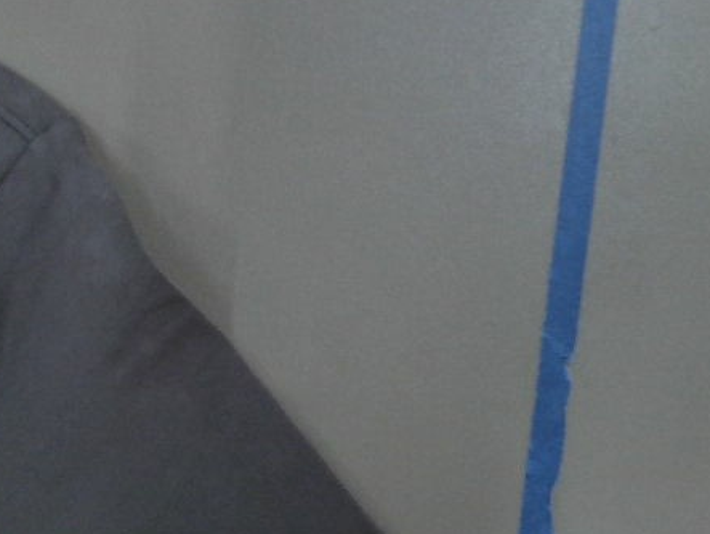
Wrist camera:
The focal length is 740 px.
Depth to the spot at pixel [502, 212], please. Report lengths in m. 0.230 meters.
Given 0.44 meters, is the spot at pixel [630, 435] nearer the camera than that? Yep.
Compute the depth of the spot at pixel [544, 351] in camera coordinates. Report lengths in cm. 22.5 centimeters.
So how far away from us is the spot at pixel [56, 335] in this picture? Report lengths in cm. 23.9 centimeters.
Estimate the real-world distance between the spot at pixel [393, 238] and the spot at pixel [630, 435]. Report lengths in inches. 3.6 inches.
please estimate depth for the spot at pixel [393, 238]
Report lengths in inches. 9.1 inches.
